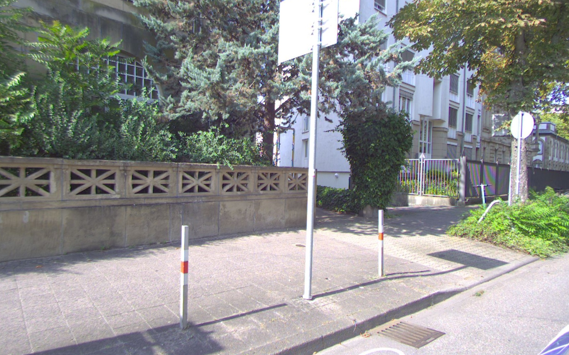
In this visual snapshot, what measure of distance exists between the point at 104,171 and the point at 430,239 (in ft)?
22.1

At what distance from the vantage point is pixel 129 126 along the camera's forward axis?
6127 millimetres

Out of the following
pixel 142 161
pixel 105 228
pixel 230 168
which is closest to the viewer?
pixel 105 228

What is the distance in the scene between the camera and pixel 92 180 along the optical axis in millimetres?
5350

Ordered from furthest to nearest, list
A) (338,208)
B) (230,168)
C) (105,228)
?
(338,208) > (230,168) > (105,228)

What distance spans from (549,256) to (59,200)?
900 centimetres

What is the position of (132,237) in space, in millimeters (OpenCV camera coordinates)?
(-2518, 958, 5766)

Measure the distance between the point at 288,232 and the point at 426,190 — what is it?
12264mm

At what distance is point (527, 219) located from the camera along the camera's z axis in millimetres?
8314

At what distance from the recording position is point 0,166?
452cm

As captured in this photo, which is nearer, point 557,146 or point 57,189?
point 57,189

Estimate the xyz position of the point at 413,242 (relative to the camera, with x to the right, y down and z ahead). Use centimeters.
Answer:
(269, 131, 778)

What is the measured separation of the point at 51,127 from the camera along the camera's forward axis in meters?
4.91

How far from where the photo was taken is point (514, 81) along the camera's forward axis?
9740 millimetres

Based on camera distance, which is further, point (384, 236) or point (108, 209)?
point (384, 236)

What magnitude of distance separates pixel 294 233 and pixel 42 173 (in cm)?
481

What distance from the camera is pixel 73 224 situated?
16.8 feet

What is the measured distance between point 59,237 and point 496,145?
41288 mm

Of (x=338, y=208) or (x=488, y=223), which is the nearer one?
(x=488, y=223)

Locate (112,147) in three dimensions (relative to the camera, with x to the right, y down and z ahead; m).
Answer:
(-3.25, -0.54, 6.57)

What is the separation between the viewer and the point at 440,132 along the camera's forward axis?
2941cm

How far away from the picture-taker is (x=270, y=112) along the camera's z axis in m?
9.08

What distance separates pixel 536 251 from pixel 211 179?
21.8 feet
